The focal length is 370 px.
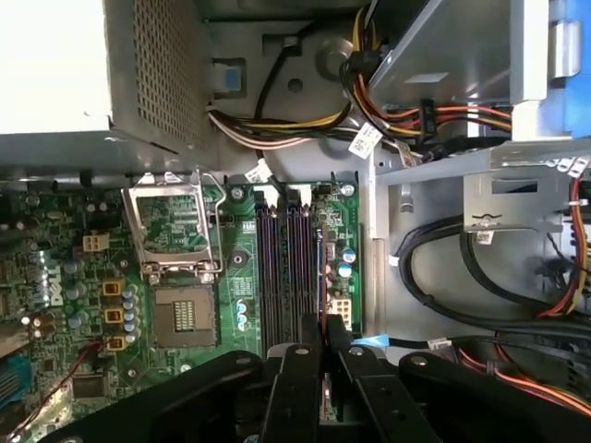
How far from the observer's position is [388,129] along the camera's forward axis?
0.210 metres

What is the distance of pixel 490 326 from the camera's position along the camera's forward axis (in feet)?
0.804

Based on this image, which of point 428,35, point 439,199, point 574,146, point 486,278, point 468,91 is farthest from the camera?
point 439,199

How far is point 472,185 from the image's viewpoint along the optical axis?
0.654 ft

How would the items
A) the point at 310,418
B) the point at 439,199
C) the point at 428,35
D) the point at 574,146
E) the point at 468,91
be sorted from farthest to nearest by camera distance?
1. the point at 439,199
2. the point at 468,91
3. the point at 428,35
4. the point at 574,146
5. the point at 310,418

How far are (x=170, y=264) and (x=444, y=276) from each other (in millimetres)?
192

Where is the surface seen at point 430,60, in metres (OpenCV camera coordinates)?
(0.058, -0.071, 0.156)

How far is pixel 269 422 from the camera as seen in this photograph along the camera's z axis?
78 millimetres

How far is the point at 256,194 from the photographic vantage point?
226 mm

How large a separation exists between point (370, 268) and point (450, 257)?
6.0 centimetres

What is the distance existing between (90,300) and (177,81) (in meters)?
0.163

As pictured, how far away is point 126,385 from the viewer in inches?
9.69

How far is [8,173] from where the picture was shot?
19.7cm

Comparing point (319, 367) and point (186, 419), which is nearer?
point (186, 419)

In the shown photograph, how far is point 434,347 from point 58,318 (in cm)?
25.0

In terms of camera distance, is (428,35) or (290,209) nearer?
(428,35)

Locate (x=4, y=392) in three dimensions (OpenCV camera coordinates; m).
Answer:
(-0.183, 0.105, 0.226)

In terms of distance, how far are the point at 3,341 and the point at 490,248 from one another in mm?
334

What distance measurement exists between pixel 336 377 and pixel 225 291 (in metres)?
0.136

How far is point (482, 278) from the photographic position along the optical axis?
23.4cm

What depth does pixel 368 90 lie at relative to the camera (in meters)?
0.198

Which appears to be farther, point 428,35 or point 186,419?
point 428,35

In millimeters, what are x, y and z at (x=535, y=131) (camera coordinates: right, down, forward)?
(64, -25, 96)
